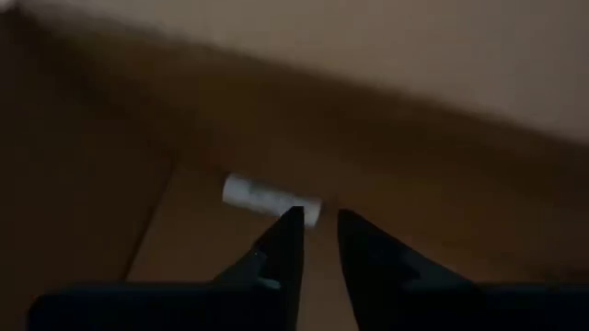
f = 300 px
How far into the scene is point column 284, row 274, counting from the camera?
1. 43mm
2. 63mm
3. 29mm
2. 63mm
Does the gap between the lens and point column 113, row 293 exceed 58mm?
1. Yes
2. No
2. No
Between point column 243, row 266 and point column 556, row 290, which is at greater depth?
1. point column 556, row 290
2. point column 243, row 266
2. point column 243, row 266
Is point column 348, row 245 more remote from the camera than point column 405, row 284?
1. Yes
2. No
1. Yes
